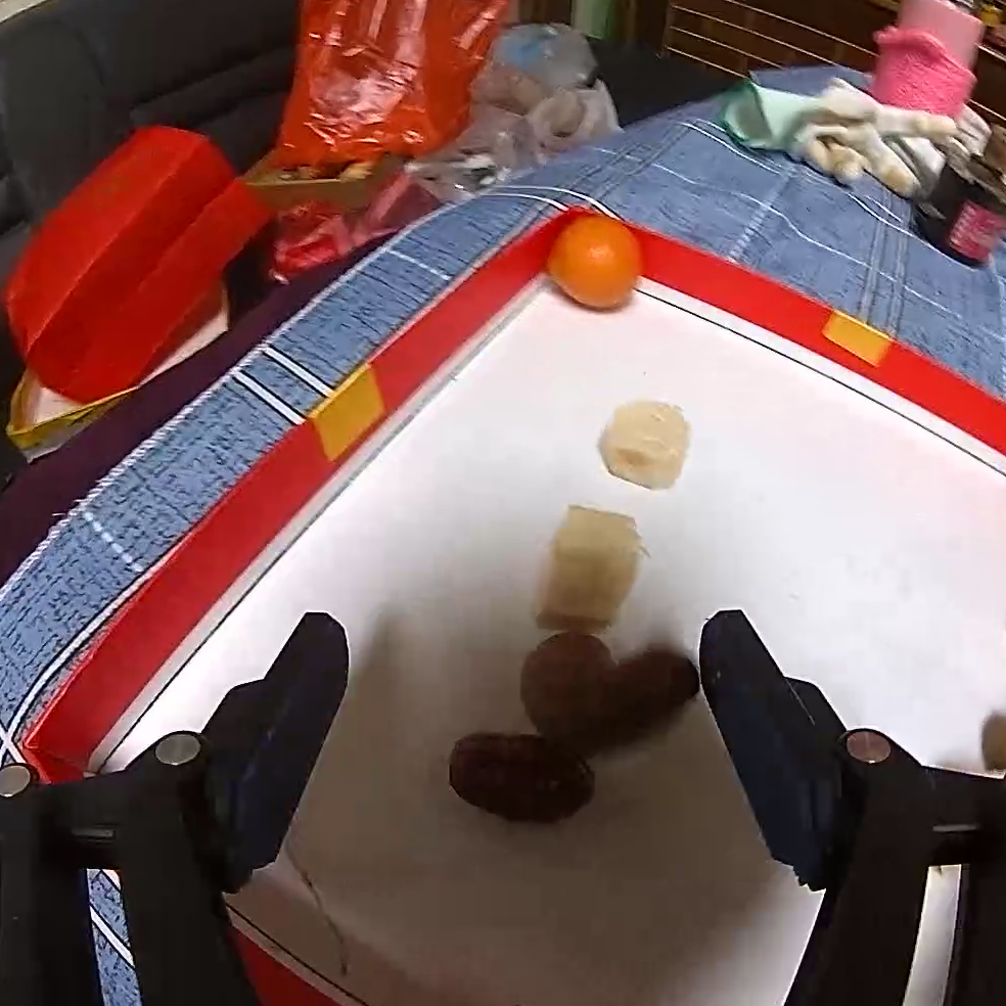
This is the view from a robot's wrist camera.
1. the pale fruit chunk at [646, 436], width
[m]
0.024 meters
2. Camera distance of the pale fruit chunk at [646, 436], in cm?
17.9 centimeters
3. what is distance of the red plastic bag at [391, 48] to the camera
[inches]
25.7 inches
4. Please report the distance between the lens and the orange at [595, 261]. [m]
0.221 meters
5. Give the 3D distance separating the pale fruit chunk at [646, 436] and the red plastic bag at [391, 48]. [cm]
71.4 centimeters
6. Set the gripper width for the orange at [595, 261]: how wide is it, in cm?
3.4 centimeters
